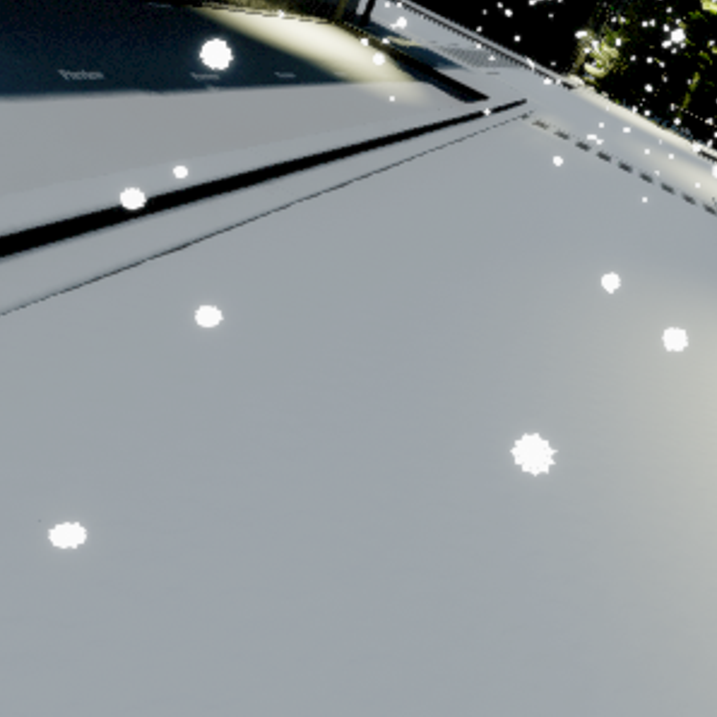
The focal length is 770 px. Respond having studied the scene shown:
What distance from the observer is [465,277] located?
8.28 meters

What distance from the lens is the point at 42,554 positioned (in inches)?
142

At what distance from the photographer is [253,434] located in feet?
15.6

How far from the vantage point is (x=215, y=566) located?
3.83 m

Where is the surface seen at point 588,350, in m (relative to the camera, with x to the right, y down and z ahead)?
(2.41, -0.10, 7.80)

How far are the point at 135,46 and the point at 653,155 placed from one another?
22313 mm

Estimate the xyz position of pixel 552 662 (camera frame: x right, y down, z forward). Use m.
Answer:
(1.01, 1.53, 4.01)

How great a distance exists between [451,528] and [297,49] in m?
13.2

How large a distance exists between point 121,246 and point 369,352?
1.94 meters

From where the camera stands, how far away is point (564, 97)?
33.3 m

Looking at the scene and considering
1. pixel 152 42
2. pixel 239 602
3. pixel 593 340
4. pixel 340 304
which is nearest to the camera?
pixel 239 602

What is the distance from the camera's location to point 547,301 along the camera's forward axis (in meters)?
8.62

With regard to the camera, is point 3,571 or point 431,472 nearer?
point 3,571

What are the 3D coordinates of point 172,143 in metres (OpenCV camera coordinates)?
(-2.05, -2.49, 9.04)

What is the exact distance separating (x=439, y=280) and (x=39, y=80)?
4.60 metres

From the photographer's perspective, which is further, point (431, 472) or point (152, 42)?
point (152, 42)

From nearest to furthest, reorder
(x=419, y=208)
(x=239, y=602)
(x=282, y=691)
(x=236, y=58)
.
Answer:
(x=282, y=691) → (x=239, y=602) → (x=419, y=208) → (x=236, y=58)

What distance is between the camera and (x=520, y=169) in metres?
14.7

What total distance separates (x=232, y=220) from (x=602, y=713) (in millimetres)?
4961

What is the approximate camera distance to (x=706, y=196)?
23.3 metres

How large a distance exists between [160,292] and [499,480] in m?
2.70

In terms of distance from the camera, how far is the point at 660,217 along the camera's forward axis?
16.3 metres

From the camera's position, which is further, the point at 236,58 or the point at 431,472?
the point at 236,58
